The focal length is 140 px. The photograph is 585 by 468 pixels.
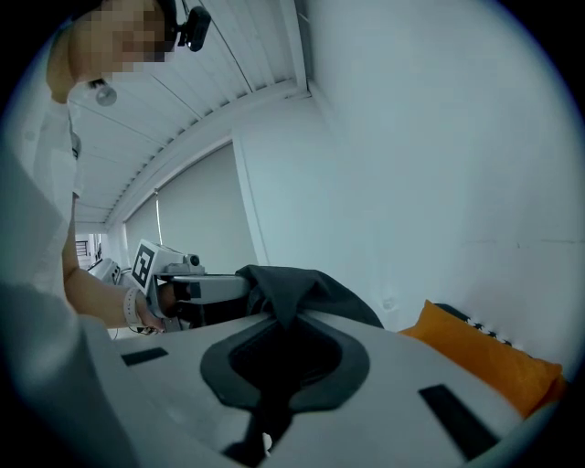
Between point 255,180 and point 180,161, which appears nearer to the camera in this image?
point 255,180

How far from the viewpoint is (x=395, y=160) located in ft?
1.834

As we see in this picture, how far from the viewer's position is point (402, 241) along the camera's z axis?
683mm

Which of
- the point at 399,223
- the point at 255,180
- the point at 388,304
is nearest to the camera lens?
the point at 399,223

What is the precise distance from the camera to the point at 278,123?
1.196m

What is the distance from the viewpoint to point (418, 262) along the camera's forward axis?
57.1 centimetres

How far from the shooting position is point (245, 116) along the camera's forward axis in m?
1.249

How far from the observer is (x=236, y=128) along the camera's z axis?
126.6cm

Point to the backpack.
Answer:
[291, 292]

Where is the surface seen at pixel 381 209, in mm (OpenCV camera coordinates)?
(593, -170, 822)

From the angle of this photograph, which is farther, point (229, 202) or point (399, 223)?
point (229, 202)

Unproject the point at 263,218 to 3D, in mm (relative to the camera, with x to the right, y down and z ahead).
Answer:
(-263, -146, 1214)

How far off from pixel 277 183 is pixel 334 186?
0.501 m

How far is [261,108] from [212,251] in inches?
68.35

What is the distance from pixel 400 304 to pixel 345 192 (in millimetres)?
973

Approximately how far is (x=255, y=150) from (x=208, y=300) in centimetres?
145.6

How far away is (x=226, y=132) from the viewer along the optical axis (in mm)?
1320

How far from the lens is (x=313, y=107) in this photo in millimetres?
1148
